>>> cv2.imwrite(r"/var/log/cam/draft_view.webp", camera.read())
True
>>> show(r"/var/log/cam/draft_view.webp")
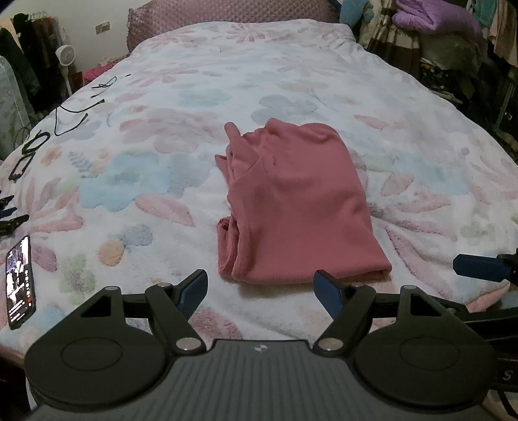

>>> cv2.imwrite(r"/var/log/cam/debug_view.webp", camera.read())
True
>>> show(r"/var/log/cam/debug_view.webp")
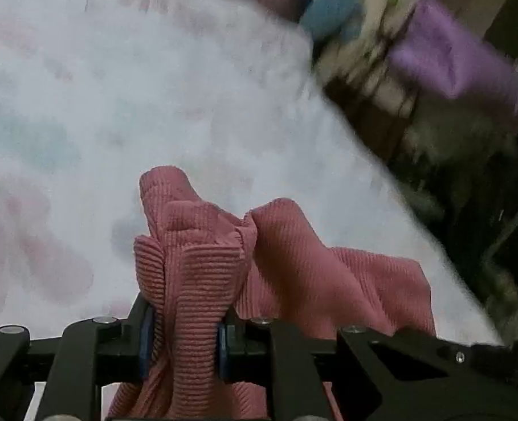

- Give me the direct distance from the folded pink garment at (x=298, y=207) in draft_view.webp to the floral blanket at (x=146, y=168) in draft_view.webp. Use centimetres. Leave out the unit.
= 27
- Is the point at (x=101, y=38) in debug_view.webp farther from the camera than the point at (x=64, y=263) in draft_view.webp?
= yes
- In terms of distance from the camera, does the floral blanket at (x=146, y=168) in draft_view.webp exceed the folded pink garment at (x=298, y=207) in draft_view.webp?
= yes
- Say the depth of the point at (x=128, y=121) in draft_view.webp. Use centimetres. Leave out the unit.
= 52
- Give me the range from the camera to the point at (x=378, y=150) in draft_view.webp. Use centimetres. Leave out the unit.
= 44
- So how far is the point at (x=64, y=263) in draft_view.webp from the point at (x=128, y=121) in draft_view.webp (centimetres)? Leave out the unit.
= 42
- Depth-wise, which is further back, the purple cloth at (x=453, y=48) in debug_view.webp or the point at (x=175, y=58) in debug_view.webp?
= purple cloth at (x=453, y=48) in debug_view.webp
